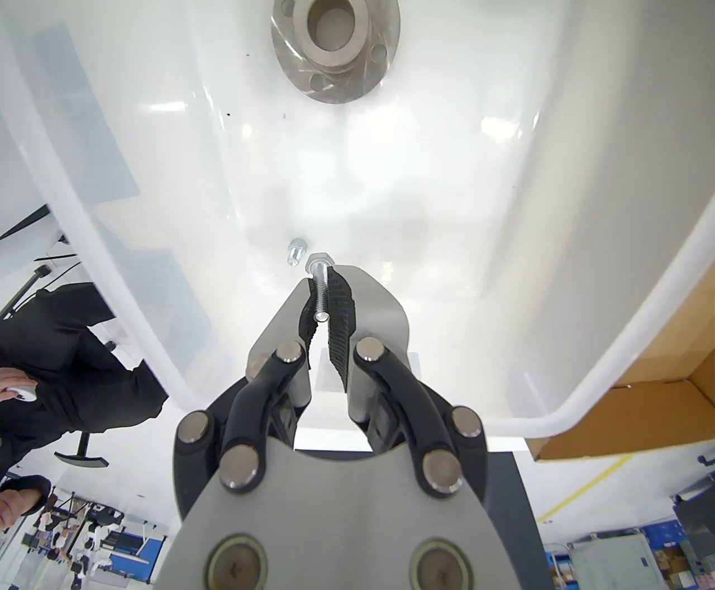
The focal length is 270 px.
1. From the camera, how far is the bolt seen at (x=319, y=294)?
12.7 cm
2. distance from camera to pixel (x=351, y=137)?
14.3 cm
3. Need to know the nearer one: pixel (x=343, y=42) or pixel (x=304, y=244).
pixel (x=343, y=42)
4. What is the distance between the bolt seen at (x=319, y=294) and pixel (x=343, y=42), measured point to point?
10.6 cm
5. Can you tell how much farther the camera is from pixel (x=585, y=518) than from pixel (x=611, y=452)?
275.2 cm
6. Distance of pixel (x=396, y=141) from the lens?
14.2 cm
7. i need the depth for pixel (x=594, y=492)
238.3 cm
